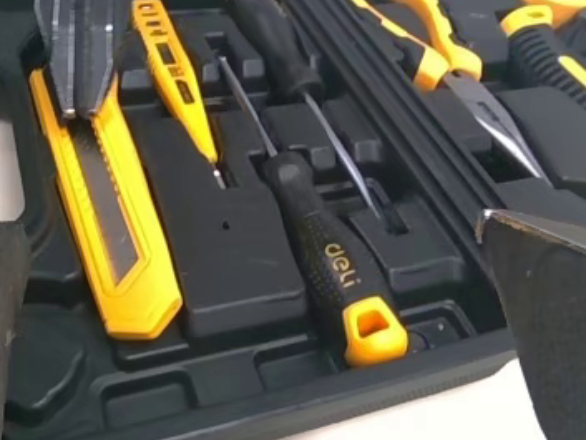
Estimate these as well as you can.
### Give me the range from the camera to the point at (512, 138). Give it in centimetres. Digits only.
26.9

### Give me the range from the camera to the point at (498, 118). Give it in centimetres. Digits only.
27.9

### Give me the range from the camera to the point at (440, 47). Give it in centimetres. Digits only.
30.5

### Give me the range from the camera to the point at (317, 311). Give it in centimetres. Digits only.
20.8

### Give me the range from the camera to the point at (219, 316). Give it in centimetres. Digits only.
19.7

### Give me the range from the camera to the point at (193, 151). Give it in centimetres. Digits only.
23.4

